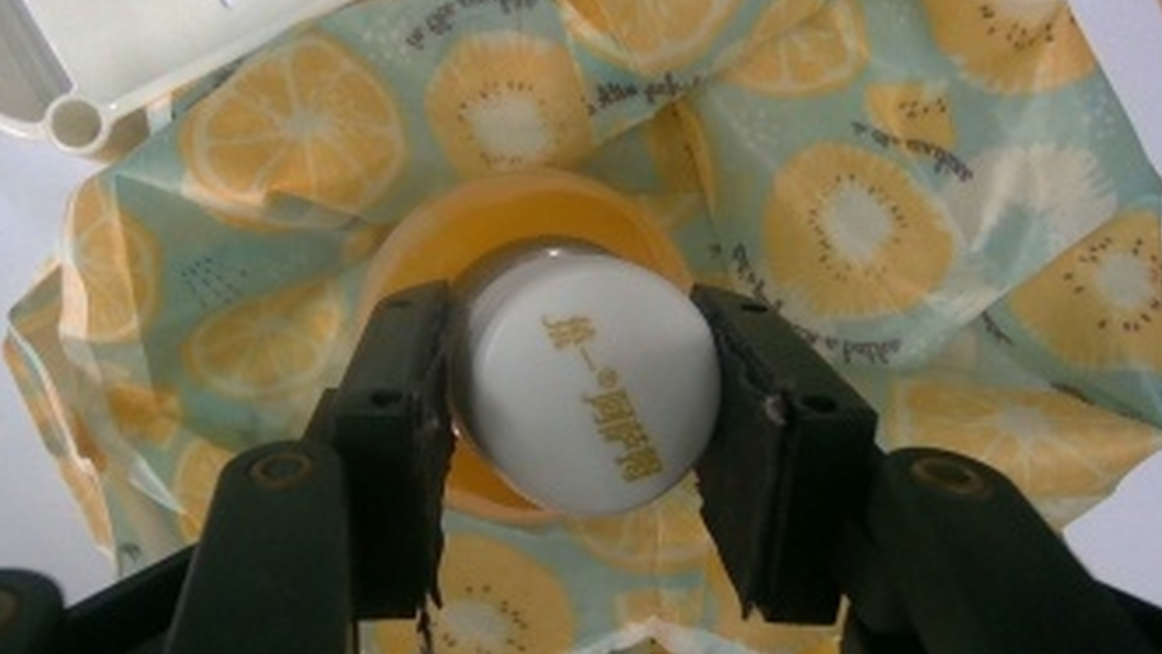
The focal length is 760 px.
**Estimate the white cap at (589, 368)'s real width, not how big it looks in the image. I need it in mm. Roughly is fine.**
Around 32 millimeters across.

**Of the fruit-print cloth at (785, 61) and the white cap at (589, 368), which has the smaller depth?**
The white cap is closest.

